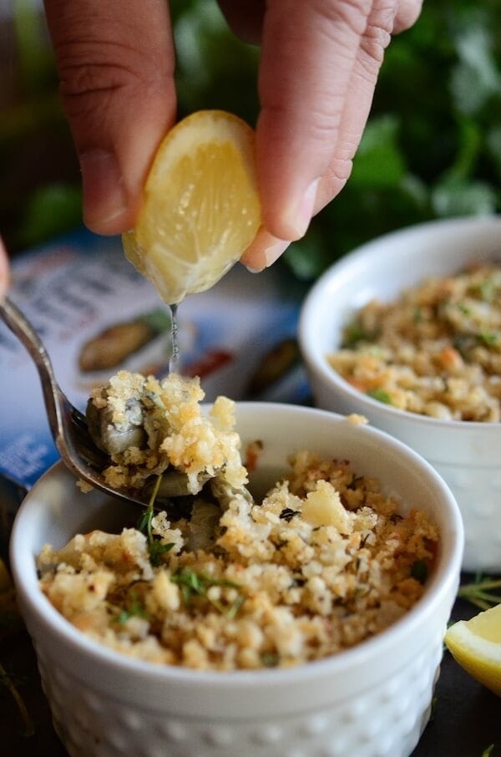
1. Along whichever side is longest, how long is the white ceramic bowl rim @ <250, 676> in m? Number only.
0.087
2. How wide is the thyme sprig @ <148, 529>, for grasping purposes in m? Number only.
0.009
3. Give me the range from the camera to the thyme sprig @ <148, 529>. (Unit: m) Number only.
0.334
4. What's the z-distance of the white ceramic bowl rim @ <250, 676> from the camera in m? Number only.
0.289
